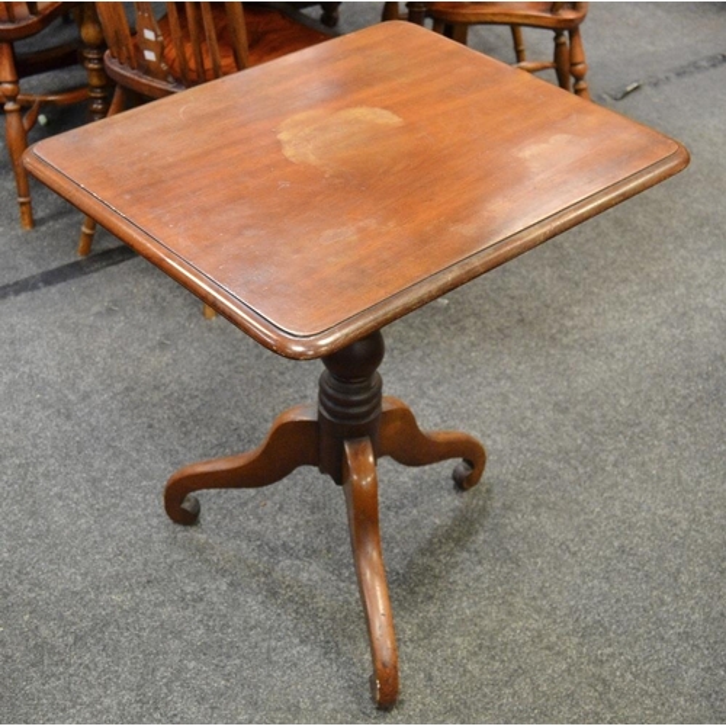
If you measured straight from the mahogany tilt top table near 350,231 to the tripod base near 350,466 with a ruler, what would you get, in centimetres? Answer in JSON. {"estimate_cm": 45.4}
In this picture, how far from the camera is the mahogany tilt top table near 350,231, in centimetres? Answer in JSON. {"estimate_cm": 163.1}
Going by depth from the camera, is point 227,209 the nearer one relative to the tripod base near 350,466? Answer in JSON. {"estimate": true}
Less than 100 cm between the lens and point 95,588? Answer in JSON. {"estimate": false}
